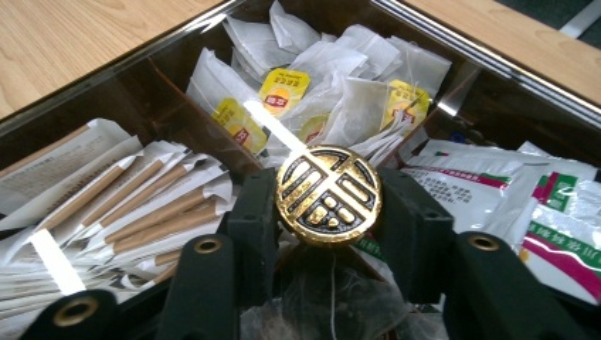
What's the z-distance of the spot at (272, 191) from the camera, in cm?
Approx. 8.3 centimetres.
Is the spot at (377, 122) nearer than 31 centimetres to the camera or not? Write 1 for yes and 0 for no.
1
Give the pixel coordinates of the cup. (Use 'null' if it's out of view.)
null
